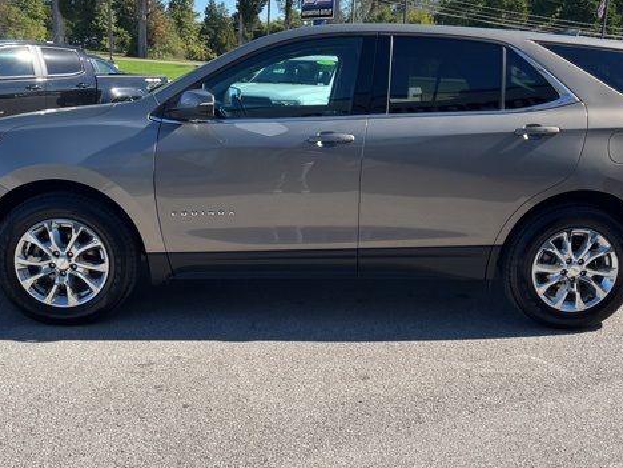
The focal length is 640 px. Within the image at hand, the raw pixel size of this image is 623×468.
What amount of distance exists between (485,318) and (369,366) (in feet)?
3.67

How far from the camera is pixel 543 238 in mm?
3905

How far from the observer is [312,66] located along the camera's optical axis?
4027 millimetres

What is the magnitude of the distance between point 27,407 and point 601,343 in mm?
3215

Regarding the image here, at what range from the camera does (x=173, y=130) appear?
3.74m

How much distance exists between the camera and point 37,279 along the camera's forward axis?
3.89 meters

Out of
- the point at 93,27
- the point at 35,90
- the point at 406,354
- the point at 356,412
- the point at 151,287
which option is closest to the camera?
the point at 356,412

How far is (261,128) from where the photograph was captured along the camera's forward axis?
12.3ft

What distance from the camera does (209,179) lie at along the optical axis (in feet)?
12.3

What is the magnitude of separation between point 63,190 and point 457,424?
8.50 feet

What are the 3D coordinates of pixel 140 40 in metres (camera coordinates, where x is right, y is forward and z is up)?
(-15.95, 59.45, 18.01)

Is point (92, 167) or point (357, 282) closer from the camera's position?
point (92, 167)

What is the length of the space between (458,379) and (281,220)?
1330 millimetres

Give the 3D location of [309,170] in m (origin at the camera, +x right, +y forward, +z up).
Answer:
(-0.01, 3.73, 0.37)

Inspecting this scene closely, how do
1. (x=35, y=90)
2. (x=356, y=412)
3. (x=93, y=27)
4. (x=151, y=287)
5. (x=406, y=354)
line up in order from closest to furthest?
(x=356, y=412)
(x=406, y=354)
(x=151, y=287)
(x=35, y=90)
(x=93, y=27)

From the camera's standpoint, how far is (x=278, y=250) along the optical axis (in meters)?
3.87

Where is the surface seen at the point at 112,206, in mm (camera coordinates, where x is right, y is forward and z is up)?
(-1194, 3858, 169)

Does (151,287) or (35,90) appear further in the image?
(35,90)

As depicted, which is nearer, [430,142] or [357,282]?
[430,142]

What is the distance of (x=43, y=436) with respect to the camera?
282 centimetres

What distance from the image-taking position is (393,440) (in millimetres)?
2837

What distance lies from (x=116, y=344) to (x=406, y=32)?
254 cm

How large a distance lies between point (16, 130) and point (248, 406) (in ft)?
7.12
